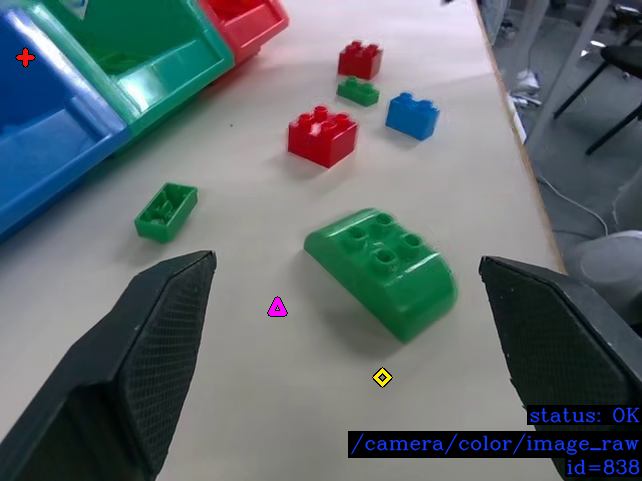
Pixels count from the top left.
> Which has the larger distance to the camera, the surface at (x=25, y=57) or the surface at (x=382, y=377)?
the surface at (x=25, y=57)
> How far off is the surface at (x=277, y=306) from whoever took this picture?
15.9cm
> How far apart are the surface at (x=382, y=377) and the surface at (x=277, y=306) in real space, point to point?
4.9cm
